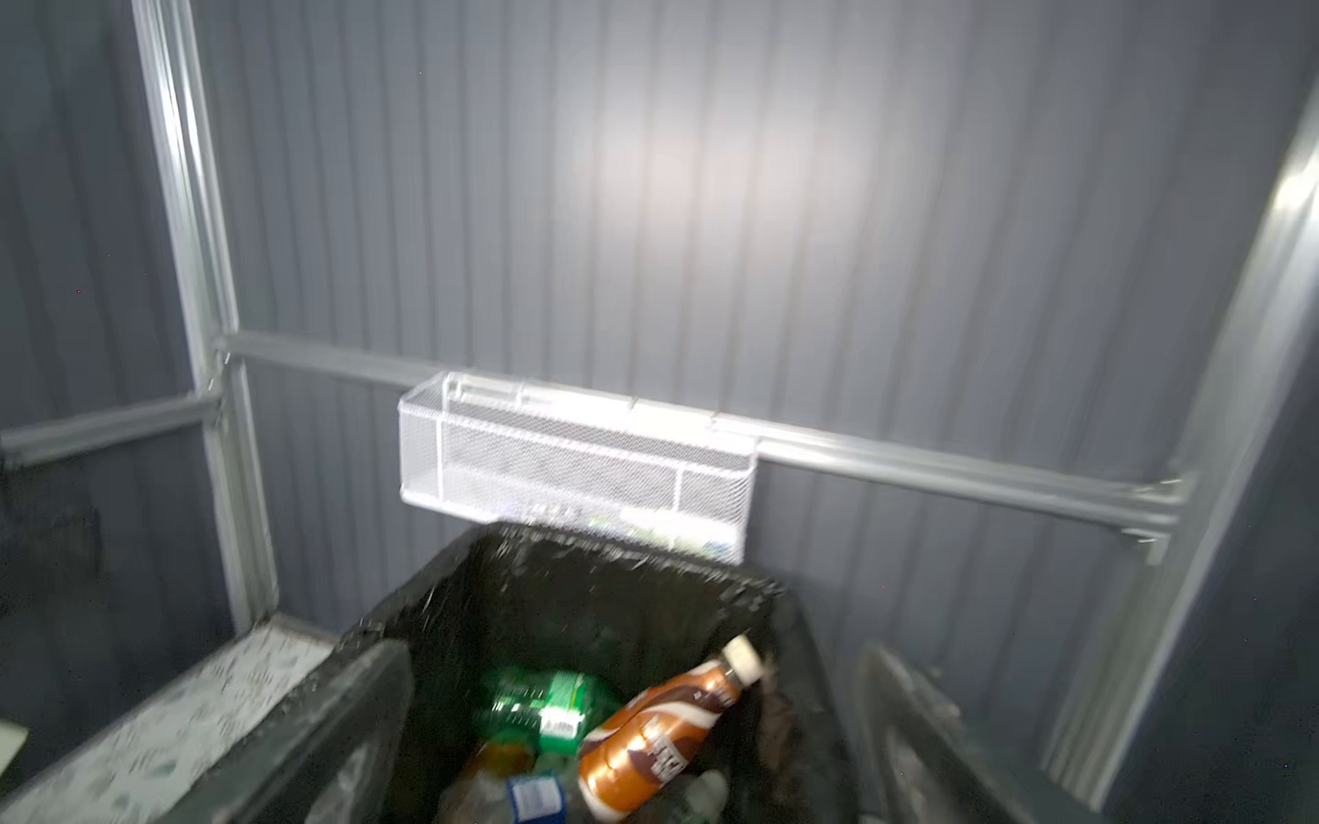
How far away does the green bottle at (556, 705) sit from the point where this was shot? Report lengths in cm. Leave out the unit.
41.0

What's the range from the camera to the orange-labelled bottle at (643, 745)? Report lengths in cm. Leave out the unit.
35.0

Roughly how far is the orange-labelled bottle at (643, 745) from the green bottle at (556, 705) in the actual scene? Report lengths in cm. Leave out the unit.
9.7

